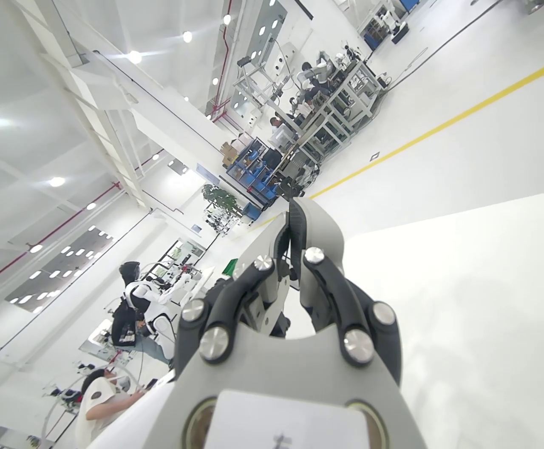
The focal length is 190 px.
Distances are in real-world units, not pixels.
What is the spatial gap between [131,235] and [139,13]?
5902 millimetres

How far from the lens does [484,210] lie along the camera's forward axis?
0.325 m

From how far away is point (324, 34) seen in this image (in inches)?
203.99

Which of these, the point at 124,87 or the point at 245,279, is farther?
the point at 124,87

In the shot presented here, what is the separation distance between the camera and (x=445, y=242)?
0.338 m

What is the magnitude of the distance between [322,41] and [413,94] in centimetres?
401.6

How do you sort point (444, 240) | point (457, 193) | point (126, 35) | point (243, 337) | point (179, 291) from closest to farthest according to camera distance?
point (243, 337) → point (444, 240) → point (457, 193) → point (179, 291) → point (126, 35)

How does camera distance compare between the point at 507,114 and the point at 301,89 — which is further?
the point at 301,89

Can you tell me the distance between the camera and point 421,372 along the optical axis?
9.83 inches

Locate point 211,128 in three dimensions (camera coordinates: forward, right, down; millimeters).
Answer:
(5026, -2038, -2179)

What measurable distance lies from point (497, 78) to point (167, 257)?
783.6 centimetres

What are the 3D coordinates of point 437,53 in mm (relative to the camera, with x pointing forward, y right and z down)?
(2957, 2330, -2439)

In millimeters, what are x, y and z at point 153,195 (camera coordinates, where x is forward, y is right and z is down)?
(6658, -4764, -501)

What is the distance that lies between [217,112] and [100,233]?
557.4cm

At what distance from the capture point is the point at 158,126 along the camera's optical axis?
4582mm

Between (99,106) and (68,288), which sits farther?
(68,288)

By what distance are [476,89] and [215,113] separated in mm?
7163

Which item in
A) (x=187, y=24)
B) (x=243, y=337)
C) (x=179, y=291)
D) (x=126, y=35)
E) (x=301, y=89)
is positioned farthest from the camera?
(x=187, y=24)

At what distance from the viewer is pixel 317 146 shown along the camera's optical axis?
4.309m

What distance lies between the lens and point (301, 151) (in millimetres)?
4364

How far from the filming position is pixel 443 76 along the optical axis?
2.353 m

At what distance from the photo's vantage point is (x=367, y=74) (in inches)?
140.73

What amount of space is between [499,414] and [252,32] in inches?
313.54
